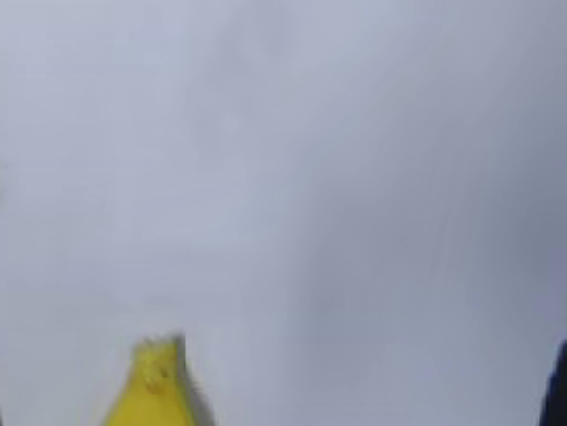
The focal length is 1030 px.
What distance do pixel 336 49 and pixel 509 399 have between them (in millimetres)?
109

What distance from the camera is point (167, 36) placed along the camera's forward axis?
26.7cm

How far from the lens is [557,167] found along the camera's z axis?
0.277m

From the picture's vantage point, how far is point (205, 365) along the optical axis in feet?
0.940

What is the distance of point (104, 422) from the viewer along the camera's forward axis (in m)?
0.288

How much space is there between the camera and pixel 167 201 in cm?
27.6

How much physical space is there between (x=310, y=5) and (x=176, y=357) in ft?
0.334

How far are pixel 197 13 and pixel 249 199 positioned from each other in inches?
1.99

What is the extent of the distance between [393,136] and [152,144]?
6.4 cm

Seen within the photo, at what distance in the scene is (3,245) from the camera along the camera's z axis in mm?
278

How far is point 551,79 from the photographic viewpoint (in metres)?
0.272

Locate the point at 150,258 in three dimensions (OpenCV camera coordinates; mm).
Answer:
(-36, 12, 280)

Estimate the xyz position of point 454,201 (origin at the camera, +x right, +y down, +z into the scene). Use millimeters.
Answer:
(46, -3, 278)

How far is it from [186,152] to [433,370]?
0.300 ft

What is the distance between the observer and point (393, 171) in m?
0.276

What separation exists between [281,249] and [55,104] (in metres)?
0.071

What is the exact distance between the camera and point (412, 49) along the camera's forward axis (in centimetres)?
26.9

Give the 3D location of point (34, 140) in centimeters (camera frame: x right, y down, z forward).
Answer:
(-6.6, -1.9, 27.3)
